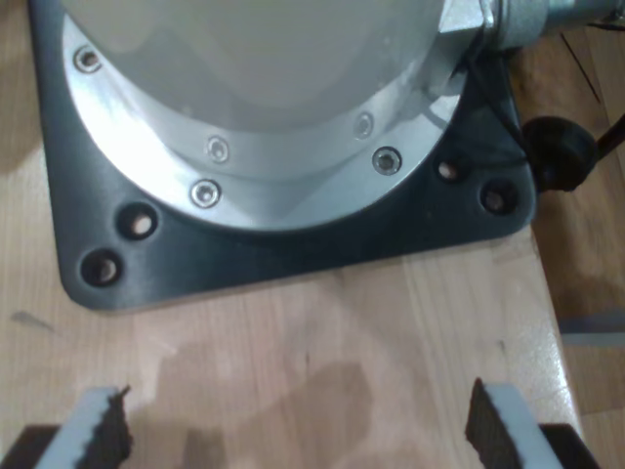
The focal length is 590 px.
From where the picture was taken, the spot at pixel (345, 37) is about 11 centimeters away.
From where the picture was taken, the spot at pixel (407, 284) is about 19 centimeters away.
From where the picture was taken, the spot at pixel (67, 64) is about 18 centimeters away.
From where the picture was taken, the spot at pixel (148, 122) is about 17 centimeters away.
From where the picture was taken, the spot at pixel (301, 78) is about 12 centimeters away.
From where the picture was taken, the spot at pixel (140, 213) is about 19 centimeters away.
